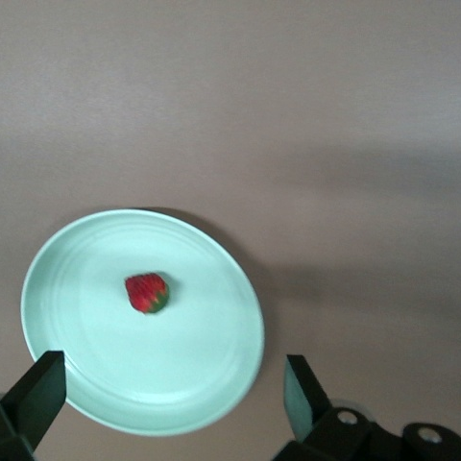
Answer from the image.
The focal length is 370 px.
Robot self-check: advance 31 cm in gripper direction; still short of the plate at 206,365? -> no
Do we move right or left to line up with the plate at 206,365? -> right
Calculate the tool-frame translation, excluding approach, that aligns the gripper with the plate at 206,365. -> right 1.7 cm / down 6.4 cm
